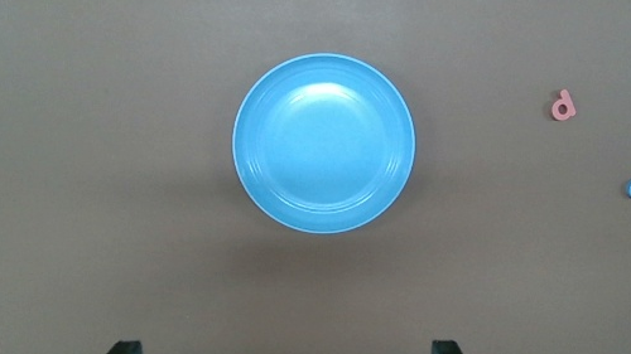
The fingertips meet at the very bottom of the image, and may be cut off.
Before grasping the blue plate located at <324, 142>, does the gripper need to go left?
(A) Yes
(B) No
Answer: B
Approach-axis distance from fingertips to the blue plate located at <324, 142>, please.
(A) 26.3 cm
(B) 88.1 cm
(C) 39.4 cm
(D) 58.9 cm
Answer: C
